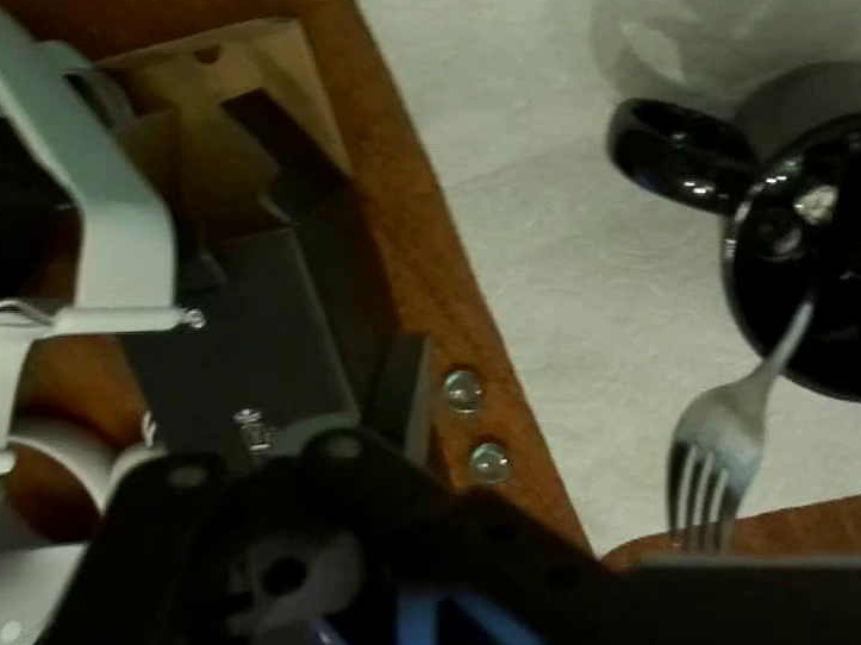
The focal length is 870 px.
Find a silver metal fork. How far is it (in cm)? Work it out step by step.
Position in the image: (727, 429)
Edges: (688, 404), (766, 431)
Apparent size = sqrt((766 - 688)**2 + (431 - 404)**2) = 83 px
Physical size ~ 2.1 cm
Depth = focal length * physical size / apparent size = 870 * 2.1 / 83 = 22.0 cm
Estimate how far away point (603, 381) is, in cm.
35.8
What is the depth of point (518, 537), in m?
0.09
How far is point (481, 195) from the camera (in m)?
0.34
